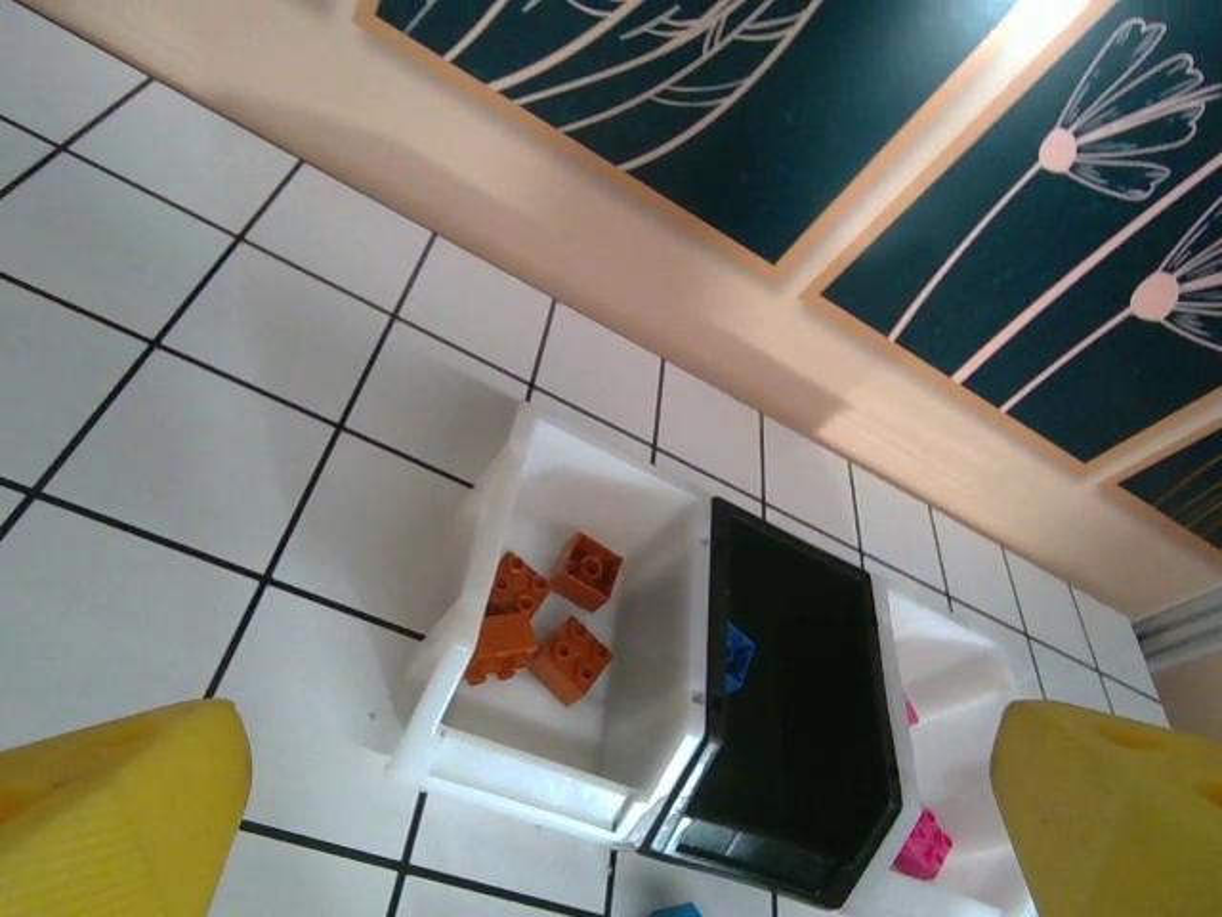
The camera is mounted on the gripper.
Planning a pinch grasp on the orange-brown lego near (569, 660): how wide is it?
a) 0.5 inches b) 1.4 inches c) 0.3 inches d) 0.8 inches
b
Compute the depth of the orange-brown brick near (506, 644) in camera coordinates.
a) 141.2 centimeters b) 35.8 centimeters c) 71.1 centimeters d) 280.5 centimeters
b
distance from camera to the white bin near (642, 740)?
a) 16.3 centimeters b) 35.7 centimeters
b
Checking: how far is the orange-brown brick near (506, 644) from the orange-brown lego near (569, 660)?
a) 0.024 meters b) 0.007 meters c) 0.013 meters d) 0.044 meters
d
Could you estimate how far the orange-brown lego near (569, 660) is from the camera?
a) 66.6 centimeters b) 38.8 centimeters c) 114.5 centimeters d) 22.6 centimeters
b
